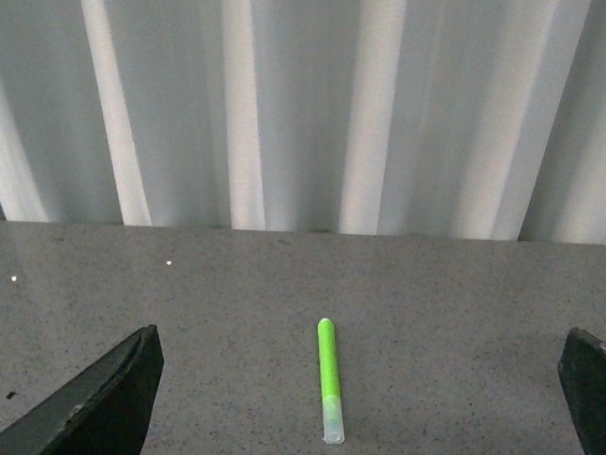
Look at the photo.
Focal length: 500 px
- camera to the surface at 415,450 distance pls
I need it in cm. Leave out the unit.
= 37.9
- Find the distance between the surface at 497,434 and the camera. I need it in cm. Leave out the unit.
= 39.5
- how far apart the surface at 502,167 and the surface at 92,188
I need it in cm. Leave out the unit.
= 54.6
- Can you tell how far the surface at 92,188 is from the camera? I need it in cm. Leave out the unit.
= 69.2
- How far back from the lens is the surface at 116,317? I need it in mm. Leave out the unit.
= 511
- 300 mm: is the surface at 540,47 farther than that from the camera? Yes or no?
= Yes.
